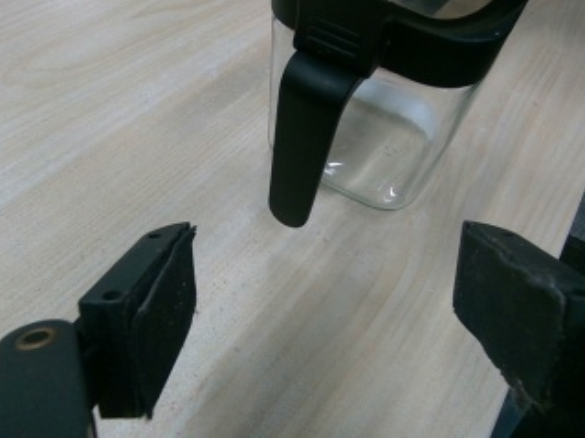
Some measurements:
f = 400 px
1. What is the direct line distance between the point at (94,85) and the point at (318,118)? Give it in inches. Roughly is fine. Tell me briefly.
Around 6 inches.
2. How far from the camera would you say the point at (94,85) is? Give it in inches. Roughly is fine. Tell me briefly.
Roughly 8 inches.
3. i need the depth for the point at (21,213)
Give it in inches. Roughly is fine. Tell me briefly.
6 inches.
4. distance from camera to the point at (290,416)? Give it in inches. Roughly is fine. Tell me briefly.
Maybe 5 inches.
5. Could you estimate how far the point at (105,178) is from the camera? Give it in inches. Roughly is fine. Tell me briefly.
Estimated at 7 inches.
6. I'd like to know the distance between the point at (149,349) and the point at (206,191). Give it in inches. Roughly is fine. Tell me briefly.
Best guess: 4 inches.
